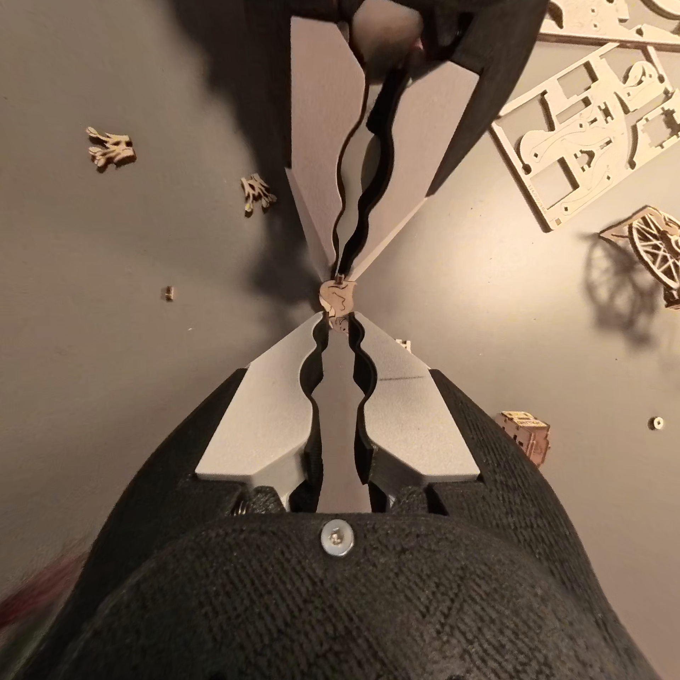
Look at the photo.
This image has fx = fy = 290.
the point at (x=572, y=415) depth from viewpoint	205 millimeters
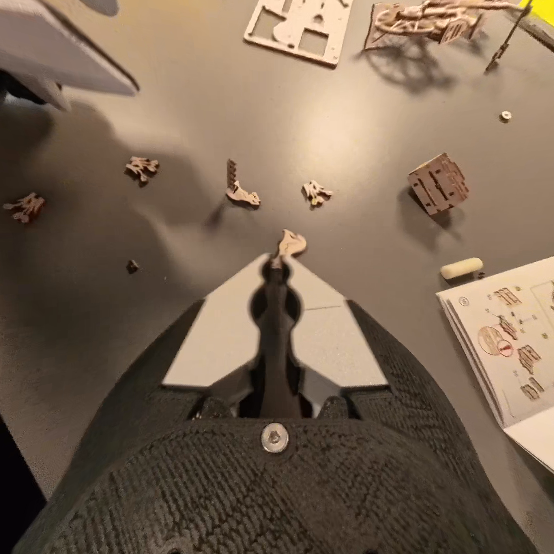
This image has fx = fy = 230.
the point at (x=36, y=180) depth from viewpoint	157 millimeters
